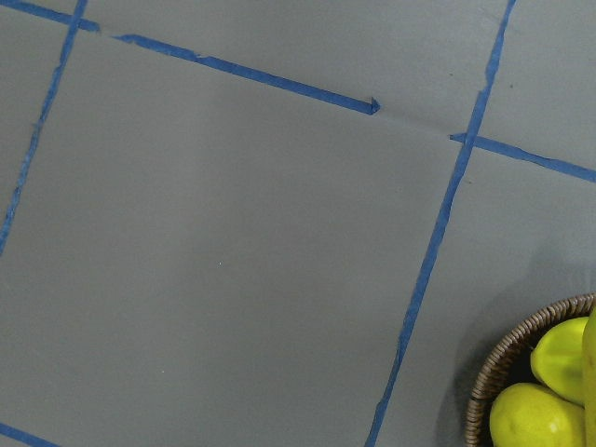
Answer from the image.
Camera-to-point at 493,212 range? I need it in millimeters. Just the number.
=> 388
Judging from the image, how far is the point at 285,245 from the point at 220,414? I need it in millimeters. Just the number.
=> 169
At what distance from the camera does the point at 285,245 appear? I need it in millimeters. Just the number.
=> 401
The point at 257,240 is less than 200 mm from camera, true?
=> no
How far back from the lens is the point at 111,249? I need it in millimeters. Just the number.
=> 413
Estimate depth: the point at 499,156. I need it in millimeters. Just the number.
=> 390
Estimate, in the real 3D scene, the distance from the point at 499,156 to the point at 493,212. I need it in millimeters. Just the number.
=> 51
